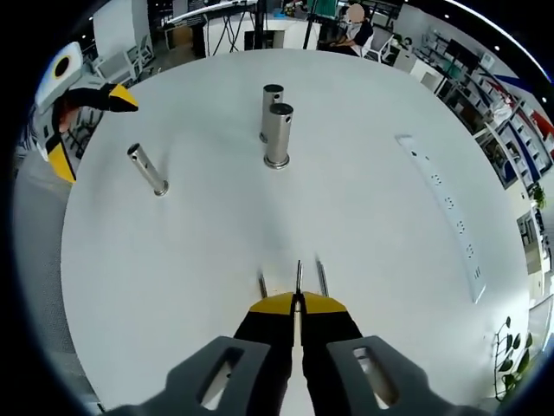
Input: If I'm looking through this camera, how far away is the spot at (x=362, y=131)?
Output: 9 inches
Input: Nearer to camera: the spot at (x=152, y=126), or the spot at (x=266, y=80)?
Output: The spot at (x=152, y=126)
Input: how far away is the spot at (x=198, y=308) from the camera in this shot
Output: 5 inches
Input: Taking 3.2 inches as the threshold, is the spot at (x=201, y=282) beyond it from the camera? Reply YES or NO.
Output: YES
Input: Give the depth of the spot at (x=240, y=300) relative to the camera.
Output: 5 inches
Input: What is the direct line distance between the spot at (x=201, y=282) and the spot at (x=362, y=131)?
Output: 11 inches
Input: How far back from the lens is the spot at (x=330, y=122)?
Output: 9 inches
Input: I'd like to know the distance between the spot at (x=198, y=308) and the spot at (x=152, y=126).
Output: 11 inches
